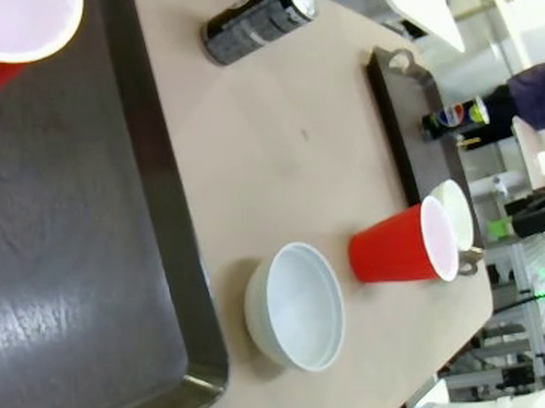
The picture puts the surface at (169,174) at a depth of 40.7 cm.
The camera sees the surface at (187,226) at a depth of 40.3 cm.
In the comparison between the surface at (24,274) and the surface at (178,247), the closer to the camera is the surface at (24,274).
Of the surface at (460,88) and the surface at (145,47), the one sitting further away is the surface at (460,88).
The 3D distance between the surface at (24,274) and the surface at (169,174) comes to 13.9 cm.
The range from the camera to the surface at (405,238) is 57.8 cm.
